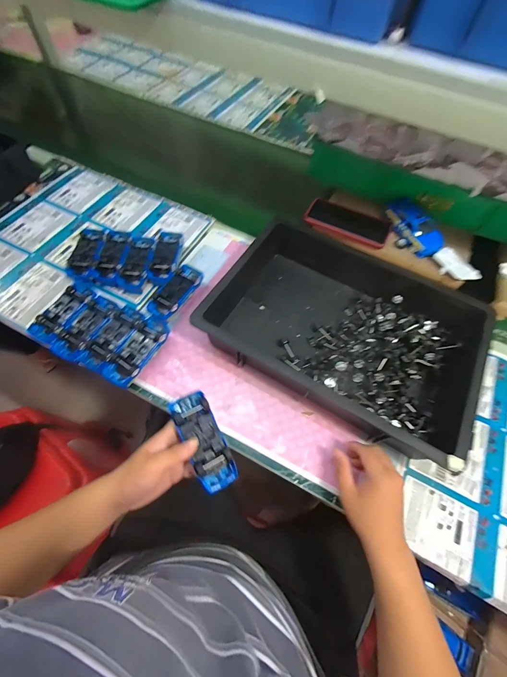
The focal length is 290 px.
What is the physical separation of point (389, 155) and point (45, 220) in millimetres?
786

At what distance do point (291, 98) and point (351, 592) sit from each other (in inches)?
56.96

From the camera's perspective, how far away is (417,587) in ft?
1.163

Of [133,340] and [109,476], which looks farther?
[133,340]

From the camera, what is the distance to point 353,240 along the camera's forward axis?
583 mm

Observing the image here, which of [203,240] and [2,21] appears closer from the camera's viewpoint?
[203,240]

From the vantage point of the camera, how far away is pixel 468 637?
59.9cm

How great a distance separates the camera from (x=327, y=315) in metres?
0.586

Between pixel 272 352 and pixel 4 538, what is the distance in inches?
17.57

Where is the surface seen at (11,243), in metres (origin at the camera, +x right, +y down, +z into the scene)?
(-0.543, -0.213, 0.656)

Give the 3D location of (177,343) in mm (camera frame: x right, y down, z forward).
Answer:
(-144, 10, 555)

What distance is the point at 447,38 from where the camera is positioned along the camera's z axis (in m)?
0.371

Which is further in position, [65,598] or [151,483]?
[151,483]

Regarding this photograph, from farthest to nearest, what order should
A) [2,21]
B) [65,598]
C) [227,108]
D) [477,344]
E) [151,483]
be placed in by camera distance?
[2,21] > [227,108] > [477,344] > [151,483] > [65,598]

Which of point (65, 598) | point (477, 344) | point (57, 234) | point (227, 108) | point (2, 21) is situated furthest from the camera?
point (2, 21)

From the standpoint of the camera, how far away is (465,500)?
17.68 inches

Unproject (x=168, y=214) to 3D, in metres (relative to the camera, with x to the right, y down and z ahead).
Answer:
(-0.210, -0.306, 0.722)

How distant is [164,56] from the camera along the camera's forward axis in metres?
1.290

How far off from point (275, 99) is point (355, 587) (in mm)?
1434

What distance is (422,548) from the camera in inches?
16.42

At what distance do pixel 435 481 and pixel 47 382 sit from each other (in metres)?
1.495

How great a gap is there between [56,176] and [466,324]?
1.024 m

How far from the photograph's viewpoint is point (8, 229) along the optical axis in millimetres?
672
